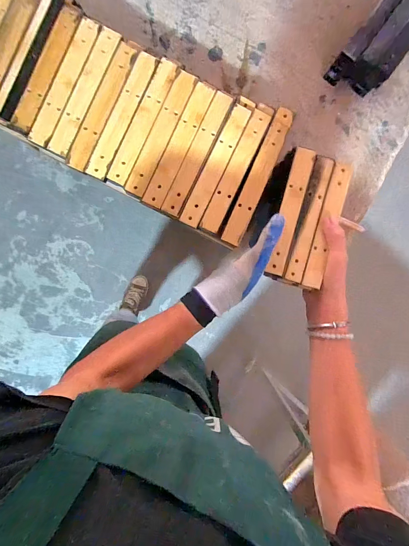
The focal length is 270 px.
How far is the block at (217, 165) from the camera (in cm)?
37.9
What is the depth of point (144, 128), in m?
0.369
